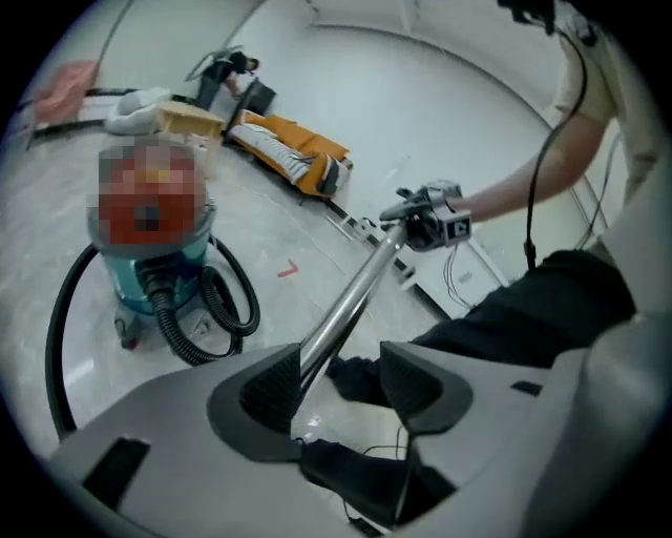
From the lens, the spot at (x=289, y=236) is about 41.7in away.
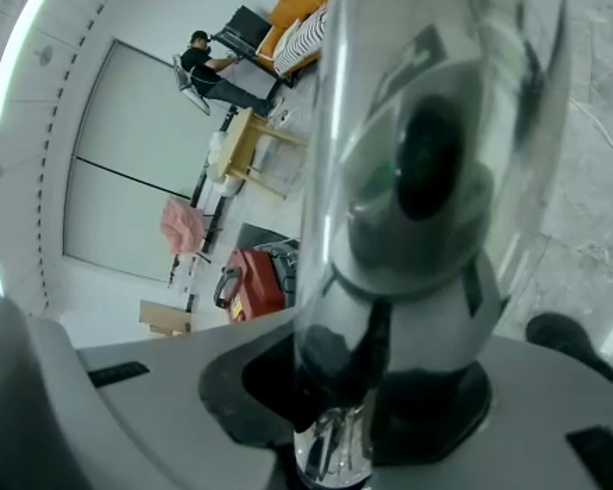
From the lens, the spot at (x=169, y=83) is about 90.5in away.
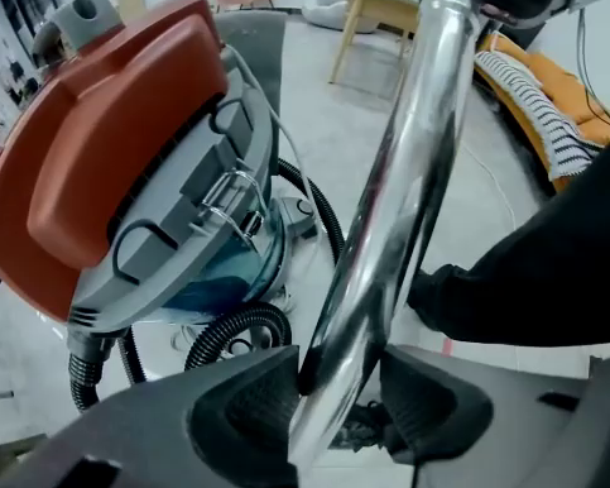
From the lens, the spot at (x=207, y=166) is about 4.6in away.
